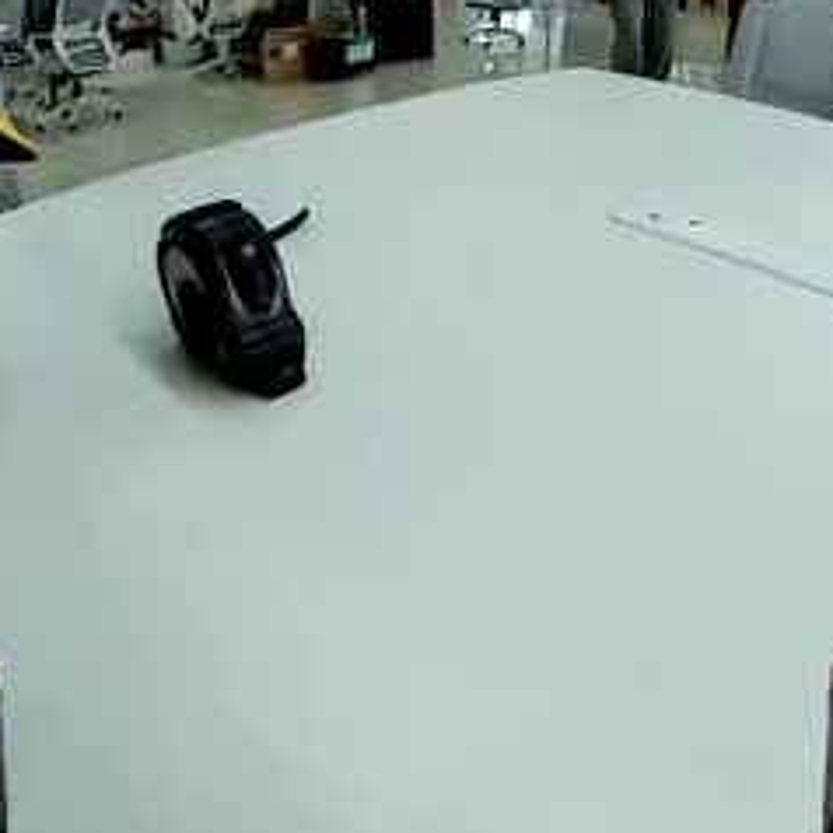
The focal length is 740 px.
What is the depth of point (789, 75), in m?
1.138
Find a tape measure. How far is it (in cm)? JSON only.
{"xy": [239, 299], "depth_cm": 35.1}
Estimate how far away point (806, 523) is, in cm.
28.0
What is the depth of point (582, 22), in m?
5.308
